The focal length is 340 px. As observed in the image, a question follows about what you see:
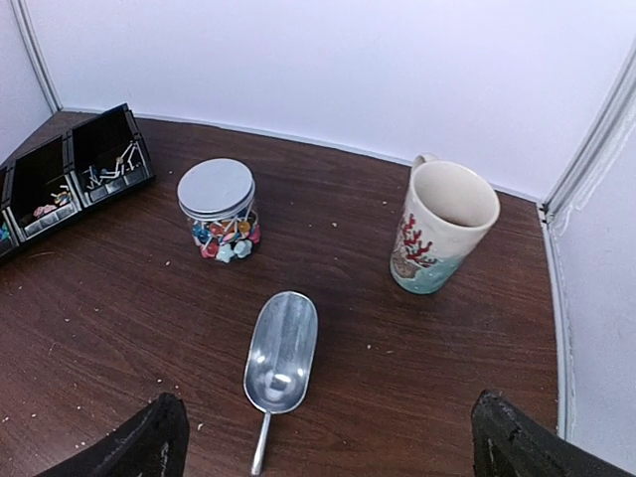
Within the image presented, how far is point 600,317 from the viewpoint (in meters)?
0.34

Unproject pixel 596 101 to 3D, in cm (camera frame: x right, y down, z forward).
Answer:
(41.1, -20.2, 36.1)

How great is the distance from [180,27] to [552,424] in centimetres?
78.8

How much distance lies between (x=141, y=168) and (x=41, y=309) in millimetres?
252

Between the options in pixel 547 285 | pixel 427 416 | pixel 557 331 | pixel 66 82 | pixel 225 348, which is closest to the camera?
pixel 427 416

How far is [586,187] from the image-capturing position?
0.43 m

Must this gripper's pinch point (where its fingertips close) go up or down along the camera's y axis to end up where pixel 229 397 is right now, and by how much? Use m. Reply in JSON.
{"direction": "down", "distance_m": 0.108}

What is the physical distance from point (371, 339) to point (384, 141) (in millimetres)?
333

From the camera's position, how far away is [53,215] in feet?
1.26

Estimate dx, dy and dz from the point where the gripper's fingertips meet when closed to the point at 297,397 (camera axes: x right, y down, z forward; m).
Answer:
(-0.024, 0.092, 0.189)

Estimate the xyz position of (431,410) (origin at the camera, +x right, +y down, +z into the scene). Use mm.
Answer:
(113, 181, 305)

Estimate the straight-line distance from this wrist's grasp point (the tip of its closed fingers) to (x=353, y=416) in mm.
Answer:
245

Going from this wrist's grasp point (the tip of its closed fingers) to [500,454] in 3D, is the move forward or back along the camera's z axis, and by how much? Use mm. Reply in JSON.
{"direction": "back", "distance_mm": 19}

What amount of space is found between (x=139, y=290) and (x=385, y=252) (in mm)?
315

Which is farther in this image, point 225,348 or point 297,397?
point 225,348

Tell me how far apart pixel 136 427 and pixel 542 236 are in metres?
0.56

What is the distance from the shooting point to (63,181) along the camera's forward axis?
18.79 inches

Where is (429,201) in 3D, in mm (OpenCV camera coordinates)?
(115, -38, 349)

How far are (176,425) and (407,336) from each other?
0.31 m

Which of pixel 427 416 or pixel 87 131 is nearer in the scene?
pixel 427 416

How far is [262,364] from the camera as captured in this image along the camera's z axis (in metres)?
0.29

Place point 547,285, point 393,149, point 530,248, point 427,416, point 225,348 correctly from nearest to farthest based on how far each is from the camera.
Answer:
point 427,416 → point 225,348 → point 547,285 → point 530,248 → point 393,149

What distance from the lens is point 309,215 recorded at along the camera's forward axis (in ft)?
1.51

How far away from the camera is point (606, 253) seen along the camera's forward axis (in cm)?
36.1

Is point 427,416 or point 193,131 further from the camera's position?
point 193,131

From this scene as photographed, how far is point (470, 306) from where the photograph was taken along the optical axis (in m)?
0.38

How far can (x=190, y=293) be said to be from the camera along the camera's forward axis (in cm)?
37.5
